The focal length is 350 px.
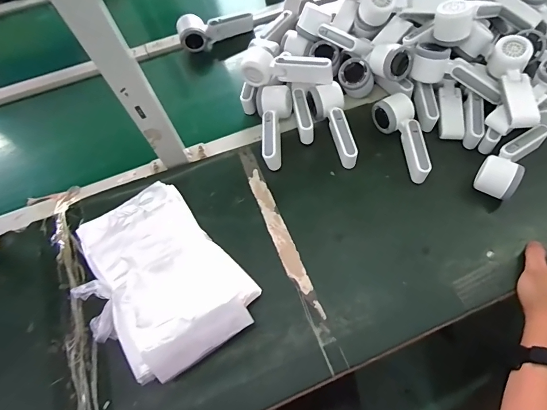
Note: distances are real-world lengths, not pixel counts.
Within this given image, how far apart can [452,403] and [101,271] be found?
1054 millimetres

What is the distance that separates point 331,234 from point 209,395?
275 millimetres

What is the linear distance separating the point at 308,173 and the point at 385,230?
166mm

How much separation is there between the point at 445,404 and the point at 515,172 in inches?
33.69

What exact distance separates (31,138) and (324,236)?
30.74 inches

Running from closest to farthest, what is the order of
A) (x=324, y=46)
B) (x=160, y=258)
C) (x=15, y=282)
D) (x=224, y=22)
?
(x=160, y=258), (x=15, y=282), (x=324, y=46), (x=224, y=22)

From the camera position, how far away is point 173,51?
830 mm

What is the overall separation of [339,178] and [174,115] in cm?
37.1

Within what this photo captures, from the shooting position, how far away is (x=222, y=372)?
467mm

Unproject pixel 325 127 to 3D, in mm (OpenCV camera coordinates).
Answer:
(97, -144, 644)

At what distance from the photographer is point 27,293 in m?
0.561

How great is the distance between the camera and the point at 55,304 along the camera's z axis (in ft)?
1.811

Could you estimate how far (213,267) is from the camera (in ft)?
1.639

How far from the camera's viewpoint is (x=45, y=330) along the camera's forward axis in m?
0.537

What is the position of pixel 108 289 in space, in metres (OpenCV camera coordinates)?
(-0.218, 0.112, 0.493)

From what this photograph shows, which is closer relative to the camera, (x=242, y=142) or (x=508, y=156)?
(x=508, y=156)

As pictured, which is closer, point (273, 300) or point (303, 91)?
point (273, 300)

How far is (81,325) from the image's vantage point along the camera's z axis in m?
0.528

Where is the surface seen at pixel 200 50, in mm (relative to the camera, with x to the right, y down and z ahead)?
(-160, -346, 809)

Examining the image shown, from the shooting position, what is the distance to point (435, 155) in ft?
1.961

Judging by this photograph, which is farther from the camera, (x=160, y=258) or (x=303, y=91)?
(x=303, y=91)

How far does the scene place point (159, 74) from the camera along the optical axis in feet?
2.738

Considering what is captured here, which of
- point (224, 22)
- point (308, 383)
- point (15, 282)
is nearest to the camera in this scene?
point (308, 383)
